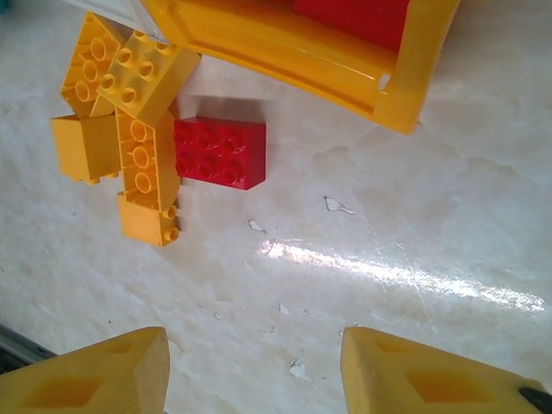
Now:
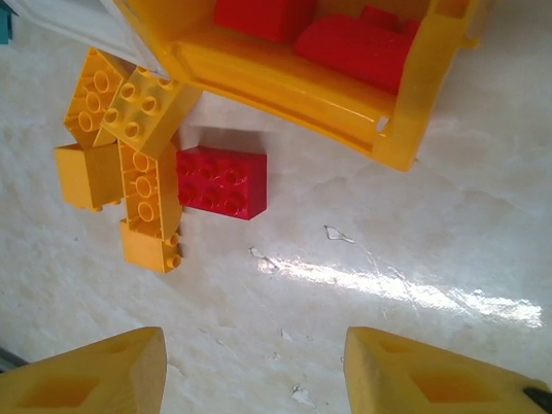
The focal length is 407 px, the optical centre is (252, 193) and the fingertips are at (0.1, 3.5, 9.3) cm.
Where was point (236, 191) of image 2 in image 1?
[234, 160]
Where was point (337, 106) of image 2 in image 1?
[337, 64]
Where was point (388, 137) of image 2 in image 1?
[390, 95]
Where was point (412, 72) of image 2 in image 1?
[414, 21]
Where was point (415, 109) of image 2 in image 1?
[417, 63]
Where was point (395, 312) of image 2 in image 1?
[395, 285]
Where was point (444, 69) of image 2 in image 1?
[449, 11]
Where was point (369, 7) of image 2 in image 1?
out of view
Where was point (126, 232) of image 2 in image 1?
[123, 204]
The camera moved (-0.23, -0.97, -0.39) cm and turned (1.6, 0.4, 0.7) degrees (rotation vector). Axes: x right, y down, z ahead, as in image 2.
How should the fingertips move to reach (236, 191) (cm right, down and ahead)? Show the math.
Match in image 1: (234, 160)
Lens distortion: small
Without the rotation = (234, 160) rotated by (-1.6, -0.4, -0.7) degrees = (231, 172)
Shift in y = 172 - 191 = -19 px
Pixels from centre = 172 - 193 = -21 px
Depth = (focal length * move down - pixels from centre * move ahead) / shift = (407 * (-0.97) - (-21) * (-0.39)) / (-19) = (-394.79 - 8.19) / (-19) = -402.98 / (-19) = 21.2 cm
Right of the camera = (x - centre x) * depth / focal length = (236 - 252) * 21.2 / 407 = -0.8 cm
Down from the camera = (y - centre y) * depth / focal length = (191 - 193) * 21.2 / 407 = -0.1 cm
From the fingertips = (right, down, depth) - fingertips = (-0.8, -0.1, 21.2) - (0.1, 3.5, 9.3) = (-0.9, -3.6, 11.9) cm
Between the fingers? no
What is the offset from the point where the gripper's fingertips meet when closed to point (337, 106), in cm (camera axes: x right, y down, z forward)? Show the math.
Match in image 1: (337, 64)
Lens distortion: small
Without the rotation = (337, 64) rotated by (-1.6, -0.4, -0.7) degrees = (332, 76)
Shift in y = 76 - 106 = -30 px
Pixels from centre = 76 - 193 = -117 px
Depth = (focal length * move down - pixels from centre * move ahead) / shift = (407 * (-0.97) - (-117) * (-0.39)) / (-30) = (-394.79 - 45.63) / (-30) = -440.42 / (-30) = 14.7 cm
Right of the camera = (x - centre x) * depth / focal length = (337 - 252) * 14.7 / 407 = 3.1 cm
Down from the camera = (y - centre y) * depth / focal length = (106 - 193) * 14.7 / 407 = -3.1 cm
From the fingertips = (right, down, depth) - fingertips = (3.1, -3.1, 14.7) - (0.1, 3.5, 9.3) = (3.0, -6.6, 5.4) cm
Between the fingers? no
